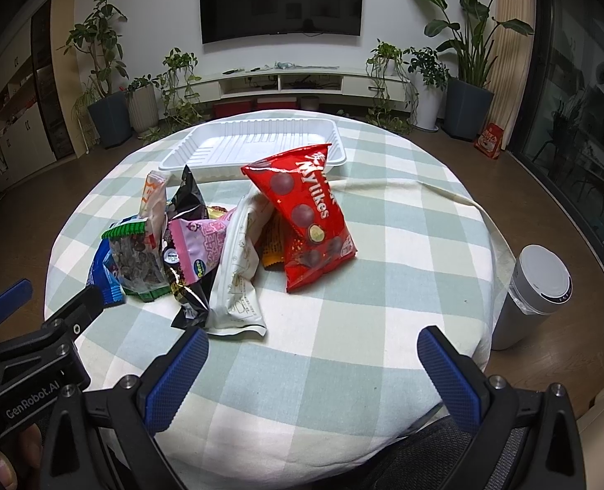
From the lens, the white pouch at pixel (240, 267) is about 0.19 m away.
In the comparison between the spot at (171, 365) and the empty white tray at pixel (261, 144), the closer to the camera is the spot at (171, 365).
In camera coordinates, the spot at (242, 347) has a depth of 0.18 m.
